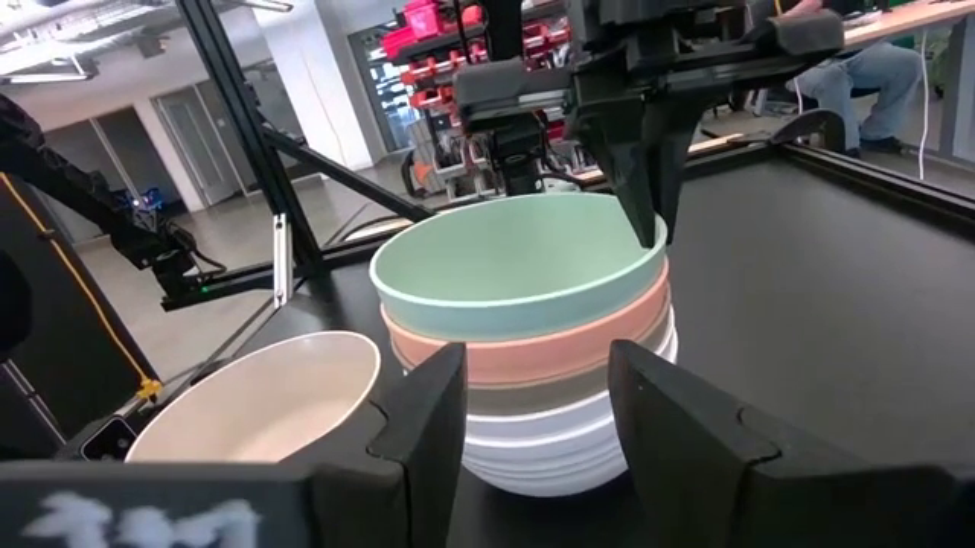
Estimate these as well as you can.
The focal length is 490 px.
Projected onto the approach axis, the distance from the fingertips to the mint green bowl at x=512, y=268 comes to 0.208 metres.
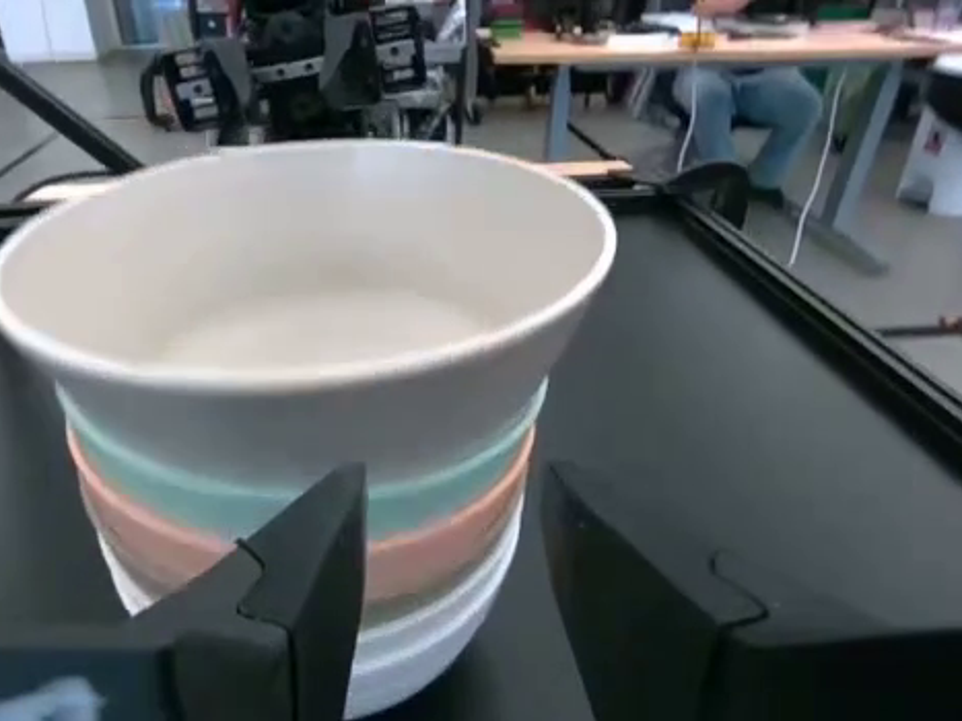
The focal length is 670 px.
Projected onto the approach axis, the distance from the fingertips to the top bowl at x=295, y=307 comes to 0.173 metres.
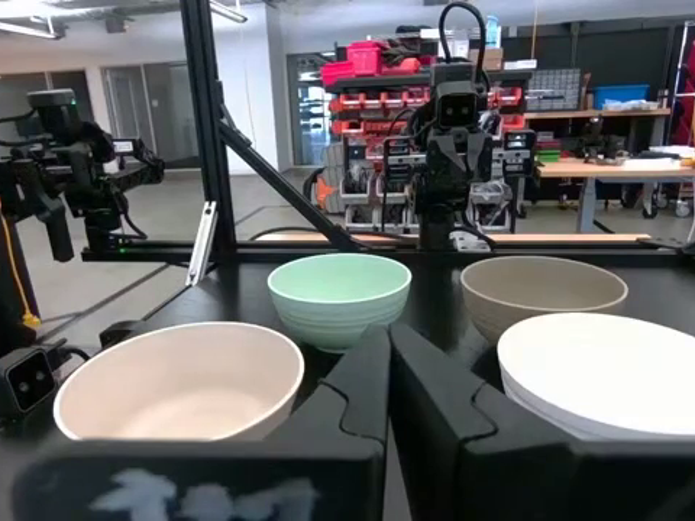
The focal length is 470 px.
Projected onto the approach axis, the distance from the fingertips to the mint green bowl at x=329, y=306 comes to 0.296 metres.
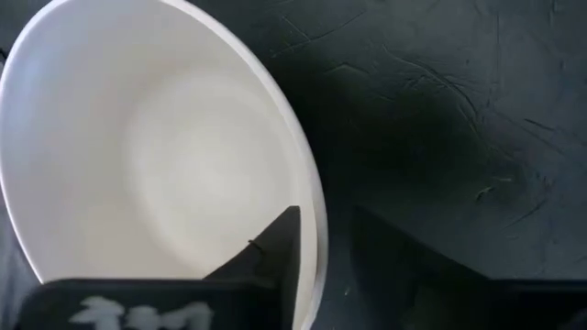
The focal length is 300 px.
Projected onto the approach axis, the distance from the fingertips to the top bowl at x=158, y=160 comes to 0.089 metres.
